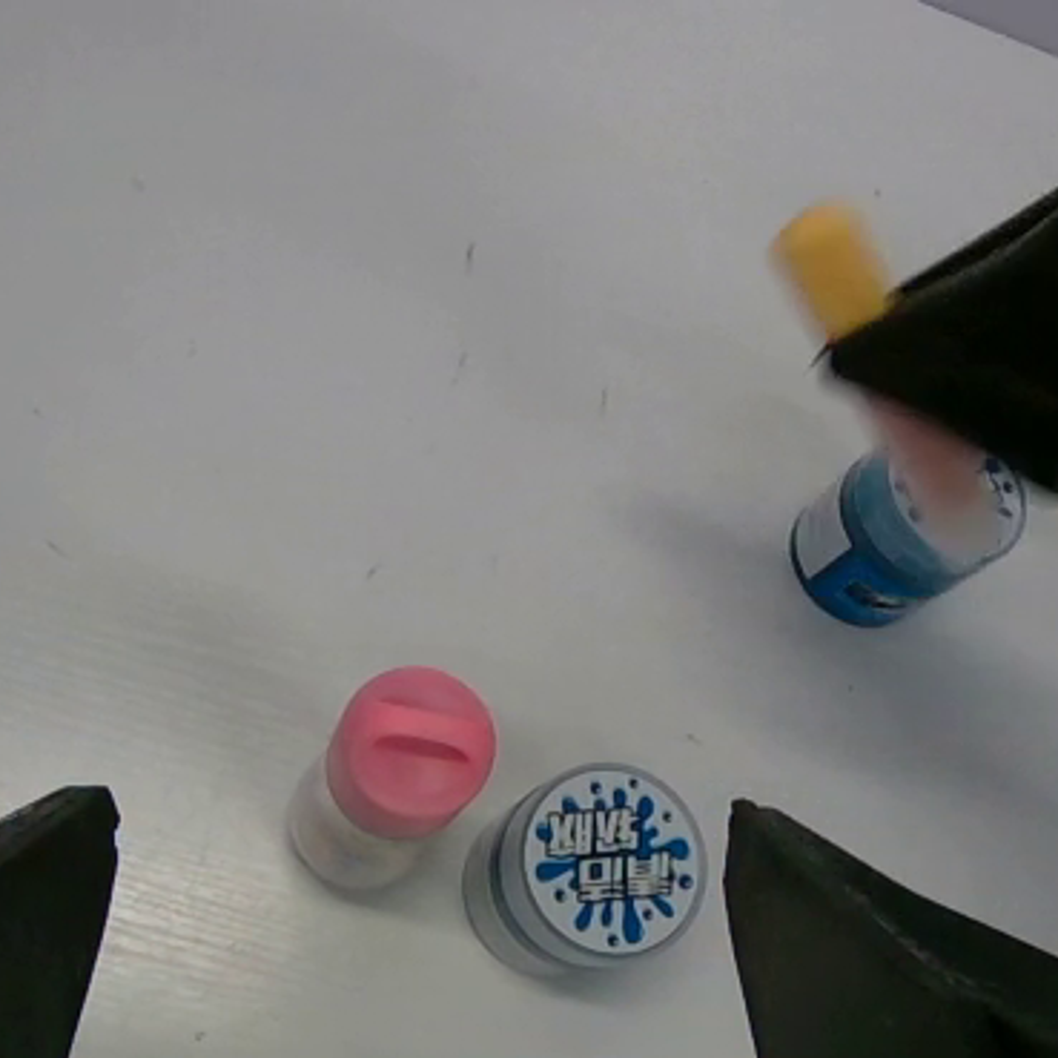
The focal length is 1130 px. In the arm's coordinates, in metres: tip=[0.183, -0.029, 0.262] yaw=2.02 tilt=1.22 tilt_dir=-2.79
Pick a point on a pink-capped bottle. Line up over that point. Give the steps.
Pink-capped bottle: at (411, 752)
Where the gripper would land: (256, 978)
Error right in the image ≈ 0.026 m
Error up in the image ≈ 0.046 m
Image right, in the arm's axes = (cos(yaw), sin(yaw)) = (cos(2.02), sin(2.02)) = (-0.434, 0.901)
Image up, in the arm's axes = (-sin(yaw), cos(yaw)) = (-0.901, -0.434)
Move = error right * image right + error up * image up = 0.026 * (-0.434, 0.901) + 0.046 * (-0.901, -0.434) = (-0.053, 0.003) m
Target = tip + move = (0.183, -0.029) + (-0.053, 0.003) = (0.130, -0.026) m
Length of the move = sqrt((-0.053)^2 + 0.003^2) = 0.053 m
Lined up before moving (within 0.02 m)? 0.053 >= 0.02, so no
